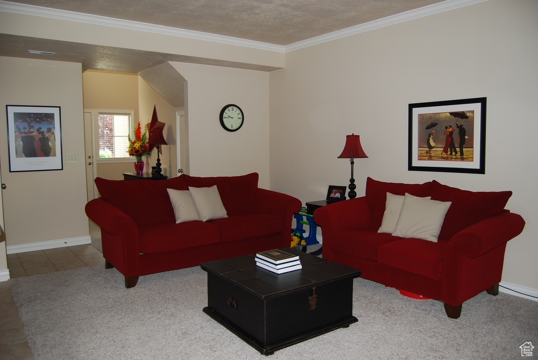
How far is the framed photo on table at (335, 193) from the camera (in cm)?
514.8
